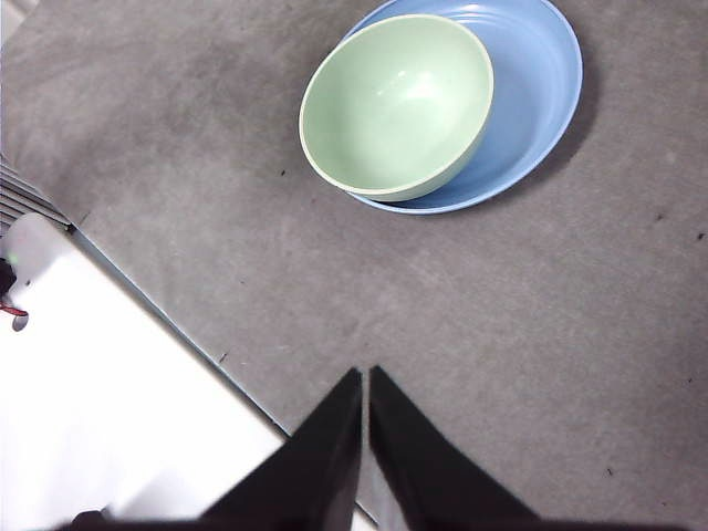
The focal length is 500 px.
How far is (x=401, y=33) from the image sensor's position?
361 millimetres

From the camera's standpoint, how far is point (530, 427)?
29.3 centimetres

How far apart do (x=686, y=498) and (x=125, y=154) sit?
0.51m

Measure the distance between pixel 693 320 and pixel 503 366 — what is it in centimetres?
10.8

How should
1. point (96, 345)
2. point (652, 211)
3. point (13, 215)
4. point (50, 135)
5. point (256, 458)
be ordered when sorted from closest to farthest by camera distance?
point (652, 211), point (256, 458), point (96, 345), point (13, 215), point (50, 135)

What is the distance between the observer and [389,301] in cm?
34.7

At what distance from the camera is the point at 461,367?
316mm

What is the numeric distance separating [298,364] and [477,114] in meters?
0.21

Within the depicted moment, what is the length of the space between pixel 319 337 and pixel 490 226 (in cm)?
14.3

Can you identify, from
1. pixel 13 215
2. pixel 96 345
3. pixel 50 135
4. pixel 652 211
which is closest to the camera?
pixel 652 211

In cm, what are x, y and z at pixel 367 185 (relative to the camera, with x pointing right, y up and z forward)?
(0.4, 5.7, 36.3)

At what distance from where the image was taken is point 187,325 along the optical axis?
39.5cm

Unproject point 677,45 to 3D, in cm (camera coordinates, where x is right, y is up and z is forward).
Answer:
(21.6, 15.0, 34.2)

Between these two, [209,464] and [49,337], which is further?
[49,337]

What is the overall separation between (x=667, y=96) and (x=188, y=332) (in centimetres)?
38.2

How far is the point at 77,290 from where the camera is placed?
440 millimetres

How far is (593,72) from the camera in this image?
356 millimetres

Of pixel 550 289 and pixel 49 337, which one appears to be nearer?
pixel 550 289

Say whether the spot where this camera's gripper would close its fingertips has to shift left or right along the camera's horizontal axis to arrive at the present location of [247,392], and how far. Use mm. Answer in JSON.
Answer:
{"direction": "left", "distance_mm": 84}

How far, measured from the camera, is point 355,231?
37.6cm

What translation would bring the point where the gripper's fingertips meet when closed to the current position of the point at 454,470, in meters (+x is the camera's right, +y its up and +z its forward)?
(0.013, -0.002, -0.046)

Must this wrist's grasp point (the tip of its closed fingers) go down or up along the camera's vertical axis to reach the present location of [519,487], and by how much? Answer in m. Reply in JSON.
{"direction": "down", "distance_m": 0.097}

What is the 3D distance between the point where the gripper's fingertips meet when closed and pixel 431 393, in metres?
0.21

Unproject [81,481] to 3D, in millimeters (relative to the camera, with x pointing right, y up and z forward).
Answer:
(-211, -164, 376)

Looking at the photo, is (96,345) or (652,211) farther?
(96,345)

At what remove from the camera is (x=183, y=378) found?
377 mm

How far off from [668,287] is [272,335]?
0.26 meters
